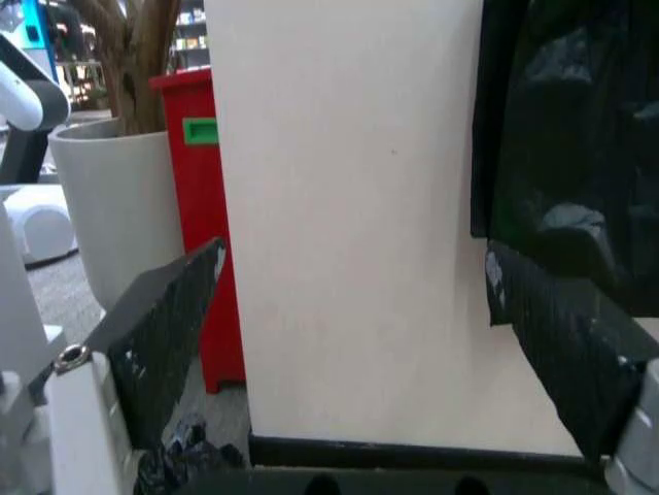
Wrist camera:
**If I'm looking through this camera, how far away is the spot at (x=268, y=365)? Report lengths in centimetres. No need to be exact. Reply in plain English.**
In this image, the depth of the spot at (x=268, y=365) is roughly 65 centimetres.

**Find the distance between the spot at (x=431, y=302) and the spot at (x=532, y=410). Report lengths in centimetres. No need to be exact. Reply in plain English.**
The segment joining the spot at (x=431, y=302) and the spot at (x=532, y=410) has a length of 26 centimetres.

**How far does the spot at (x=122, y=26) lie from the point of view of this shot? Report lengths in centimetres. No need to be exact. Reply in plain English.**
The estimated depth of the spot at (x=122, y=26) from the camera is 81 centimetres.

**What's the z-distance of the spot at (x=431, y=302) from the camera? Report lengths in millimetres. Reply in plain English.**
The spot at (x=431, y=302) sits 575 millimetres from the camera.

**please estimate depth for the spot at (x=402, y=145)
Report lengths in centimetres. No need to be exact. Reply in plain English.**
Relative to the camera, the spot at (x=402, y=145) sits at a depth of 50 centimetres.

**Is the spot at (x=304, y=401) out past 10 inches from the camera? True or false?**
True.

